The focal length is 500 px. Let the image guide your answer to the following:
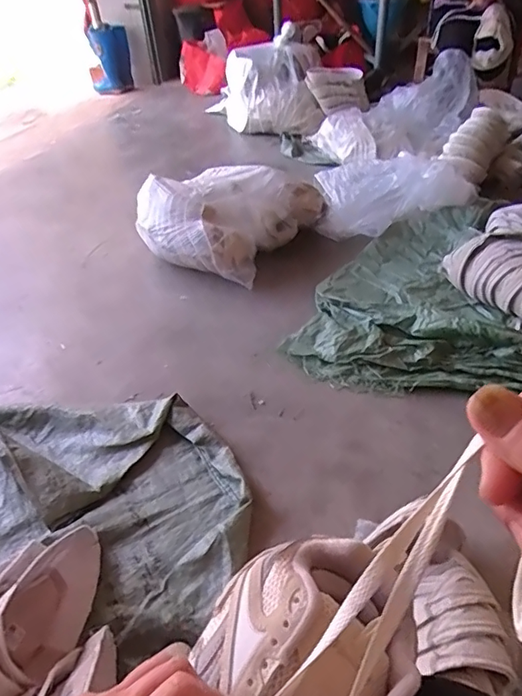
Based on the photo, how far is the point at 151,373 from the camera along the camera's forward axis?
1.151 m

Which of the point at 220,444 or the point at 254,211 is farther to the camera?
the point at 254,211

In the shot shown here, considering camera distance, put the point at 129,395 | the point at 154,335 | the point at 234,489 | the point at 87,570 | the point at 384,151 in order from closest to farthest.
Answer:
the point at 87,570, the point at 234,489, the point at 129,395, the point at 154,335, the point at 384,151

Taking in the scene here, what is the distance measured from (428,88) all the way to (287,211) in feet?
3.089

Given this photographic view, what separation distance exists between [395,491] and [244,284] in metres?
0.720

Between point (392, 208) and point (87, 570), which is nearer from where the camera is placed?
point (87, 570)

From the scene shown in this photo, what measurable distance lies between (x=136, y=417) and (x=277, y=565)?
717mm

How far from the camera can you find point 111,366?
3.840ft

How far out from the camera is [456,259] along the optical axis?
1.252 meters

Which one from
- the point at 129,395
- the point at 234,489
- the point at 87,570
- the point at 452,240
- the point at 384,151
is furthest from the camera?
the point at 384,151

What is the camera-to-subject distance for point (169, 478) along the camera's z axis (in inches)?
36.26

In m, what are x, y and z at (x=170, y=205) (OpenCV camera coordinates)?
(-0.246, -0.386, 1.360)

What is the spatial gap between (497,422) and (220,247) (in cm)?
119.9

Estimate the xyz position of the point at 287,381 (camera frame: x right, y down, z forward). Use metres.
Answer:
(0.059, 0.074, 1.102)

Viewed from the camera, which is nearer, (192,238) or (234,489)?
(234,489)

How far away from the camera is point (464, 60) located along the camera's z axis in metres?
1.893

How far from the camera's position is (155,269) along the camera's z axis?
4.808ft

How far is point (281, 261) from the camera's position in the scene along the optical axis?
145.1cm

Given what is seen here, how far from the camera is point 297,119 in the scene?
2.203m

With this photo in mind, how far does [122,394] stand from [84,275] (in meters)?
0.547

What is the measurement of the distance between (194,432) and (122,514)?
198 mm

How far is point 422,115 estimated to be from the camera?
1941mm

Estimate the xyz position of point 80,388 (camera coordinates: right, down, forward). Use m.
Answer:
(-0.408, 0.091, 1.130)
